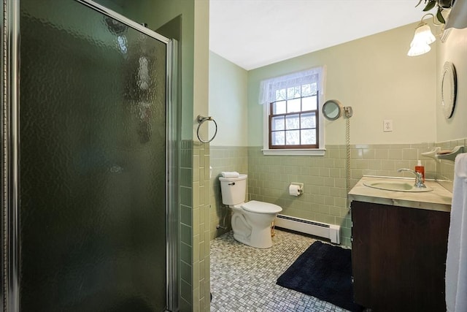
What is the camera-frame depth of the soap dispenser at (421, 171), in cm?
174.7
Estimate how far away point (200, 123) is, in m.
1.27
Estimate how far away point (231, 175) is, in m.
2.57
